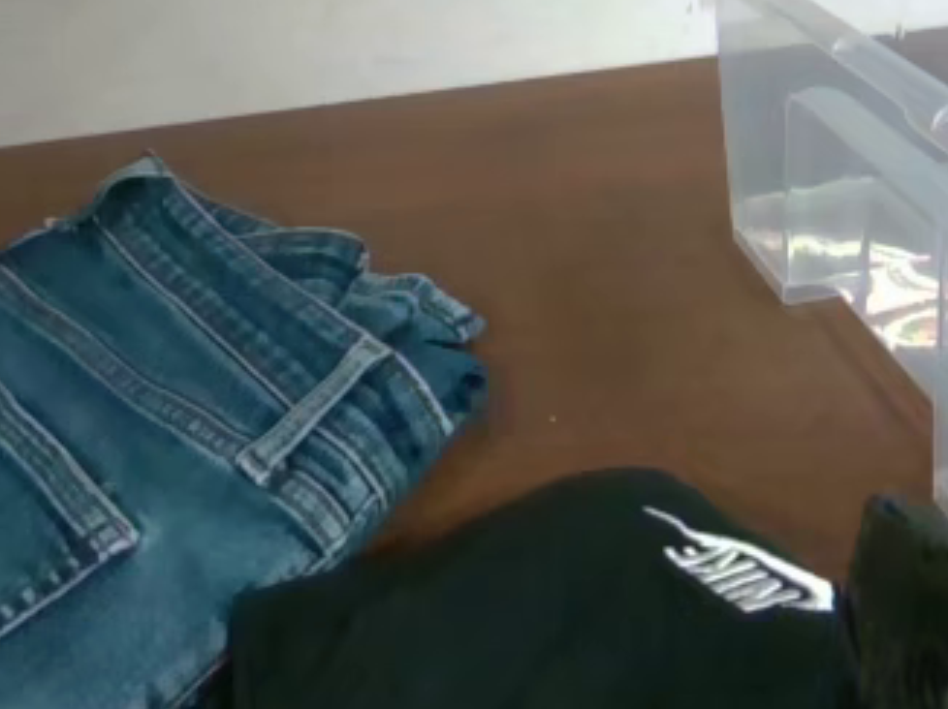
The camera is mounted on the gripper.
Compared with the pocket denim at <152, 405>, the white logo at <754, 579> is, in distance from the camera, closer.
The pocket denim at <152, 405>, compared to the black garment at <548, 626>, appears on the left side in the image.
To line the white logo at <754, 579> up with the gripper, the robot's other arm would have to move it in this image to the left.
